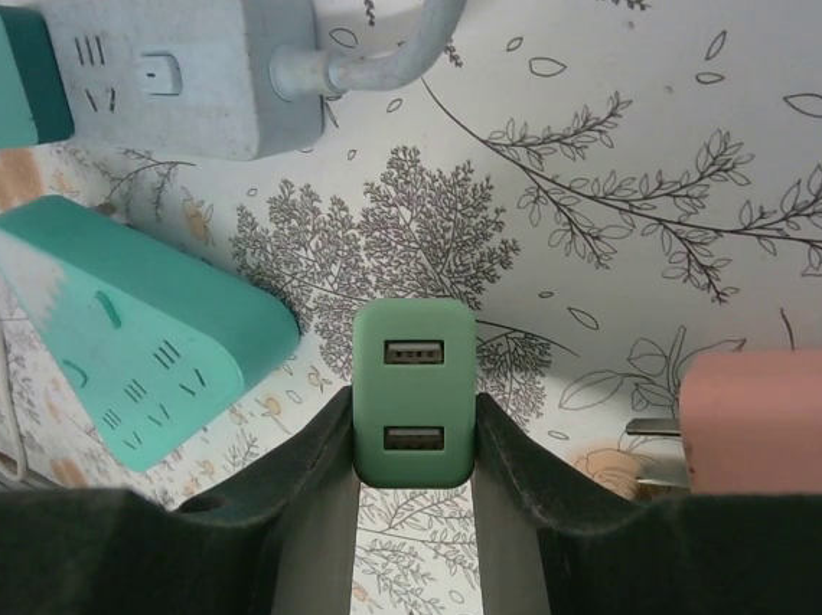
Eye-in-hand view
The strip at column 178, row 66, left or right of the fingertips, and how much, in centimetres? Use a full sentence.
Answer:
Measured sideways from the fingers, the position of the strip at column 178, row 66 is 6.6 cm to the left.
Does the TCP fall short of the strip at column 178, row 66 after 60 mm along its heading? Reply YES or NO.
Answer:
YES
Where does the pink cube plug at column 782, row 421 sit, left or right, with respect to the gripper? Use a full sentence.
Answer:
Aligning the TCP with the pink cube plug at column 782, row 421 requires a shift to the right.
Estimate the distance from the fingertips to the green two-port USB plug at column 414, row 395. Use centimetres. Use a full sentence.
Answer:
The Euclidean distance from the gripper fingertips to the green two-port USB plug at column 414, row 395 is 3.2 cm.
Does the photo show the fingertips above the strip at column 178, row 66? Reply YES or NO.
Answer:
NO.
